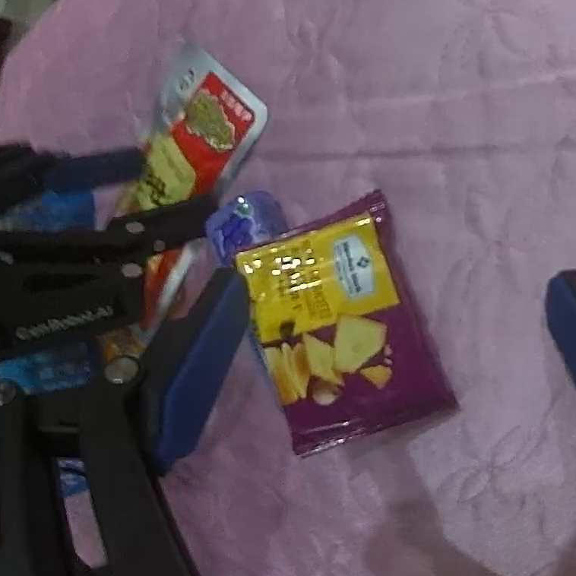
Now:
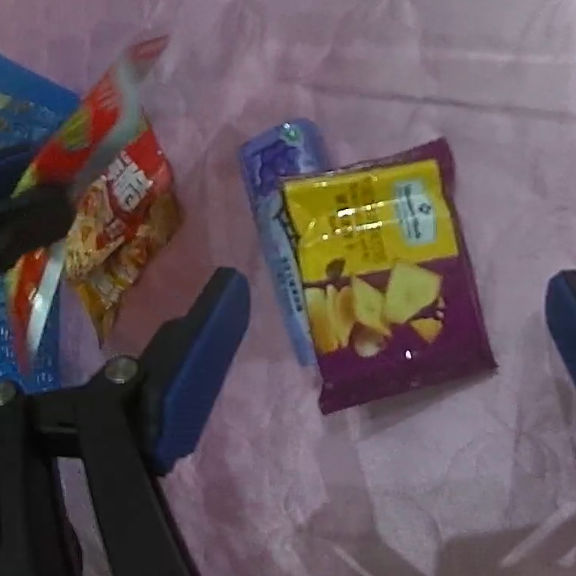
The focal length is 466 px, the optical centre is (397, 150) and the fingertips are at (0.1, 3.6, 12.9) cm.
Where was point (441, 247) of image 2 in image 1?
[381, 298]
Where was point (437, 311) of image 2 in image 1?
[385, 358]
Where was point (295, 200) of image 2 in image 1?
[248, 268]
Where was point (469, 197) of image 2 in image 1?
[411, 244]
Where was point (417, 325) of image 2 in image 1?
[367, 373]
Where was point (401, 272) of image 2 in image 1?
[346, 325]
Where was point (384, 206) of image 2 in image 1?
[324, 265]
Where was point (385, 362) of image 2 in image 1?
[342, 410]
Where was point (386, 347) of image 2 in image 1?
[341, 395]
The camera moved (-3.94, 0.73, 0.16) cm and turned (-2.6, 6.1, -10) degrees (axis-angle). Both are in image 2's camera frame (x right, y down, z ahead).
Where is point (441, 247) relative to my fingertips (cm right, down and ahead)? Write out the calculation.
Same point in image 1: (381, 298)
Lens distortion: small
Without the rotation = (381, 298) rotated by (2.6, -6.1, 10) degrees = (308, 267)
Parallax in x = 308 - 441 = -133 px
Pixels from centre = 308 - 397 = -89 px
Depth = (focal length * move right - pixels from centre * move ahead) / parallax = (466 * (-3.94) - (-89) * 0.16) / (-133) = (-1836.04 - (-14.24)) / (-133) = -1821.8 / (-133) = 13.7 cm
Right of the camera = (x - centre x) * depth / focal length = (441 - 397) * 13.7 / 466 = 1.3 cm
Down from the camera = (y - centre y) * depth / focal length = (247 - 150) * 13.7 / 466 = 2.9 cm
From the fingertips = (right, down, depth) - fingertips = (1.3, 2.9, 13.7) - (0.1, 3.6, 12.9) = (1.2, -0.7, 0.8) cm
If I closed now, would that point be between the fingertips? maybe
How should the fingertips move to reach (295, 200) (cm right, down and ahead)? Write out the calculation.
Same point in image 1: (248, 268)
Lens distortion: too large to triangulate
Depth ≈ 13.8 cm
Right of the camera = (x - centre x) * depth / focal length = (295 - 397) * 13.8 / 466 = -3.0 cm
Down from the camera = (y - centre y) * depth / focal length = (200 - 150) * 13.8 / 466 = 1.5 cm
From the fingertips = (right, down, depth) - fingertips = (-3.0, 1.5, 13.8) - (0.1, 3.6, 12.9) = (-3.1, -2.1, 0.9) cm
If I closed now, would that point be between the fingertips? no
